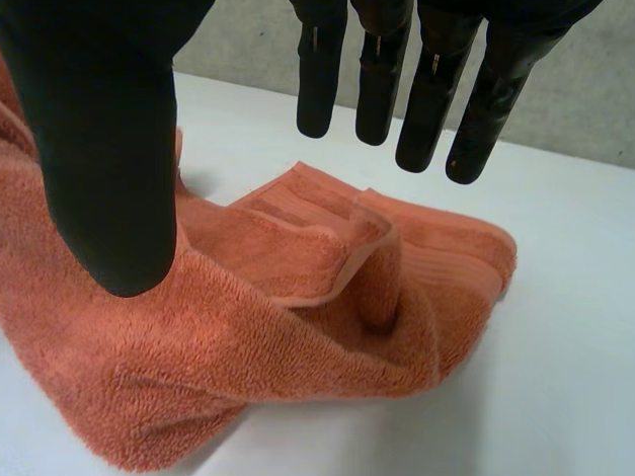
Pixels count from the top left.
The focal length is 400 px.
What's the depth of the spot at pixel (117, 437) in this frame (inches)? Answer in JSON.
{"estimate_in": 7.4}

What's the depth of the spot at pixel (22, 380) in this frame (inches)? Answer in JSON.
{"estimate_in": 9.5}

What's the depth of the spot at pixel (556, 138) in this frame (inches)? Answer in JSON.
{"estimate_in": 23.1}

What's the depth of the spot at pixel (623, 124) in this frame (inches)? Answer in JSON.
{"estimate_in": 21.4}

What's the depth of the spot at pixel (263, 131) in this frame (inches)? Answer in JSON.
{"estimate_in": 22.8}

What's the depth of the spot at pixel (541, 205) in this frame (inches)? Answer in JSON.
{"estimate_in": 18.2}

